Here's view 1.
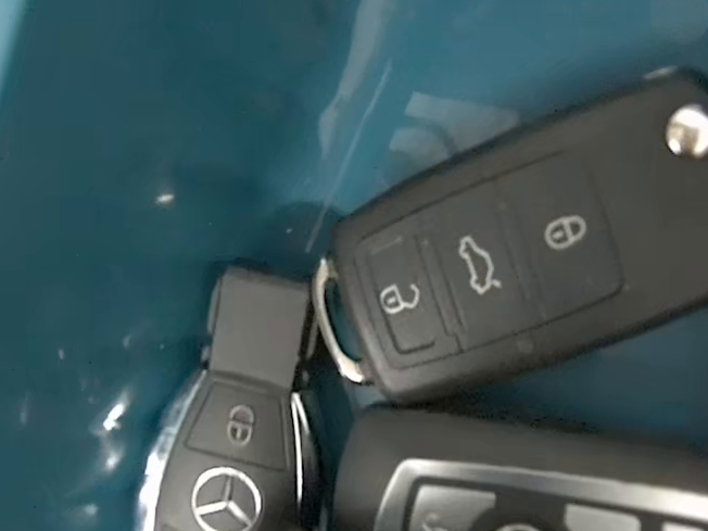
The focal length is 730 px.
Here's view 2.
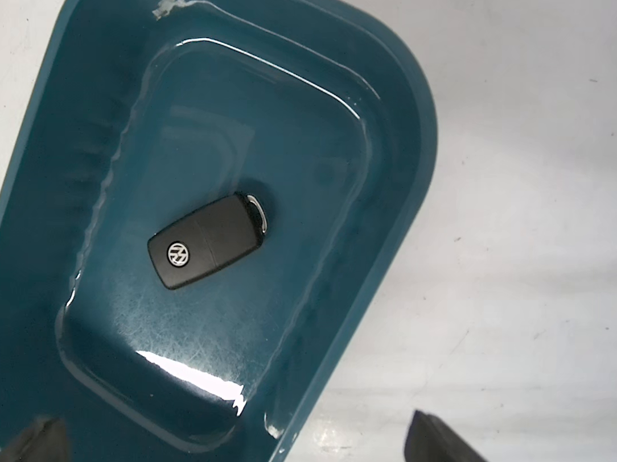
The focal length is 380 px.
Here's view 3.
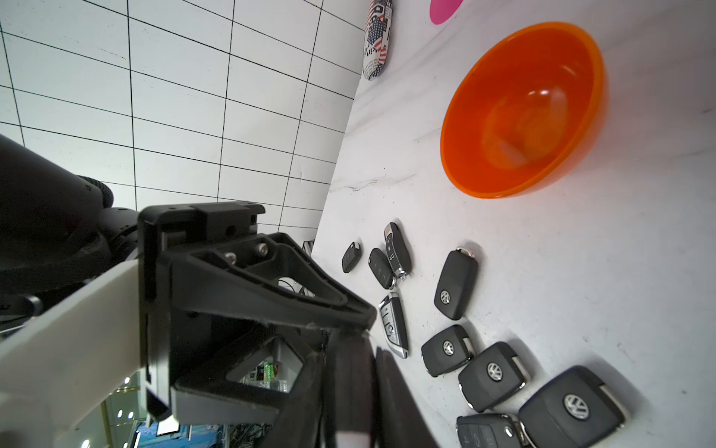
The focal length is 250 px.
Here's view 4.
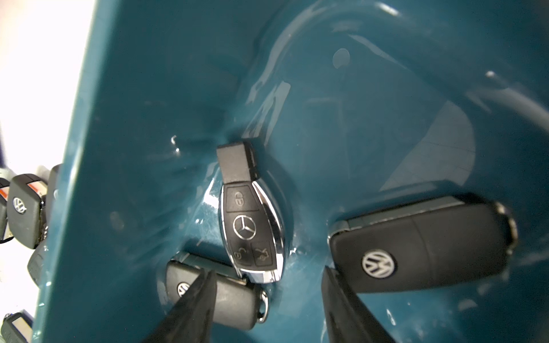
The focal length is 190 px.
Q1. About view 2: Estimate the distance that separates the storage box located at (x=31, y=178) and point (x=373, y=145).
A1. roughly 0.174 m

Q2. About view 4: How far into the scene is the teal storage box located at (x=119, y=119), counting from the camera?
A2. roughly 0.056 m

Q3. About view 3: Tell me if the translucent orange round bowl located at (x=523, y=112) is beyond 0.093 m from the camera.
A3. yes

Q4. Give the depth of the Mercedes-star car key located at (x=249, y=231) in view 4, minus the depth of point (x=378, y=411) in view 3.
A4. 0.034 m

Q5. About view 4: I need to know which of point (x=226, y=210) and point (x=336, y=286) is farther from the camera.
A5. point (x=226, y=210)

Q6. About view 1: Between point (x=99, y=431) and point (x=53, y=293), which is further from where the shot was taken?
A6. point (x=99, y=431)

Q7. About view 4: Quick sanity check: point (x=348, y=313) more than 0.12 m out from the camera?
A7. no

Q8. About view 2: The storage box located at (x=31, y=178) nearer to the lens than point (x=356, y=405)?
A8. yes

